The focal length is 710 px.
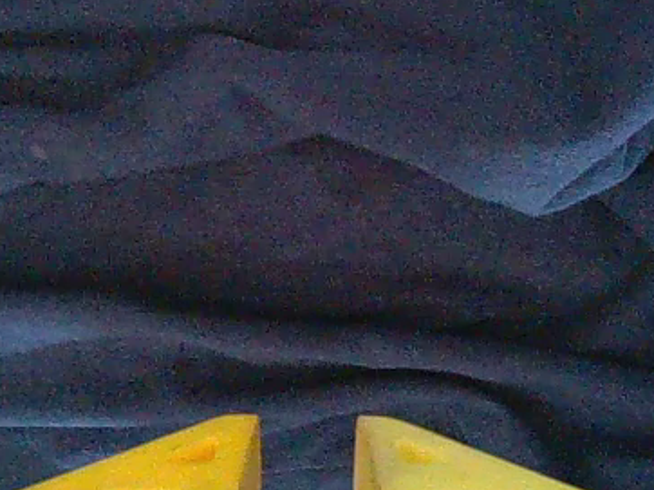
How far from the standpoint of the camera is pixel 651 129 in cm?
19.2

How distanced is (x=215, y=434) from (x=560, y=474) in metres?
0.180

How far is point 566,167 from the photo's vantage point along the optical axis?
180mm

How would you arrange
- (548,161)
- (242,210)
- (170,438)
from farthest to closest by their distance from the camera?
(242,210), (548,161), (170,438)

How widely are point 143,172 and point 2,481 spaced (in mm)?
129

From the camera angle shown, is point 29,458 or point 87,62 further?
point 29,458

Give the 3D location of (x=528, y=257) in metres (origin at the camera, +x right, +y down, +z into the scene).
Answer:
(0.060, 0.003, 0.214)

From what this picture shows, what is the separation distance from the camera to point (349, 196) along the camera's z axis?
21.2cm

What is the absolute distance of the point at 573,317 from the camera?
21.9 cm

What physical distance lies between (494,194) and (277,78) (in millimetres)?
66

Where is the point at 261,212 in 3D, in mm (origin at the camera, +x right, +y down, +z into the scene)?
(-20, -10, 215)

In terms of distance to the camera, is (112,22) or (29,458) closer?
(112,22)

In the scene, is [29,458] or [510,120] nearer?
[510,120]

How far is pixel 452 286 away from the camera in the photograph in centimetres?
21.9

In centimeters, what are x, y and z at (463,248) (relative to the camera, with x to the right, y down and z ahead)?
(4.1, 0.1, 21.5)

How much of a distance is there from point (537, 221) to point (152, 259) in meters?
0.118

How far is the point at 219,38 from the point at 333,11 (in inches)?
1.27

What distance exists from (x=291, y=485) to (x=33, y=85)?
15.4 centimetres

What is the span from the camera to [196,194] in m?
0.215

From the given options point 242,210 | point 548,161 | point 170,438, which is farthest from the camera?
point 242,210

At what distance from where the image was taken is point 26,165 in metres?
0.205

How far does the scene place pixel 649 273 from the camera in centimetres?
21.2

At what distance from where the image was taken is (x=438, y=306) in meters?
0.221
